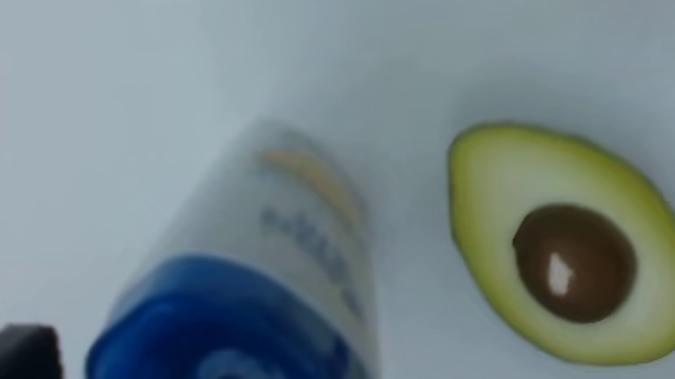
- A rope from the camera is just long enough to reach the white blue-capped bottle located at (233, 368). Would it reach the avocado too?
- No.
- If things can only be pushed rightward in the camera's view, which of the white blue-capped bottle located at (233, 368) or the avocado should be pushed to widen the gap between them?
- The avocado.
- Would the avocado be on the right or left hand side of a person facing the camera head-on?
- Left.
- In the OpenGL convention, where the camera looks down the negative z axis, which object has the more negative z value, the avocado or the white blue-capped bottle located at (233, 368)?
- The avocado.
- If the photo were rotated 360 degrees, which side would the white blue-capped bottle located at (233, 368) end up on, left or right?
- Left.
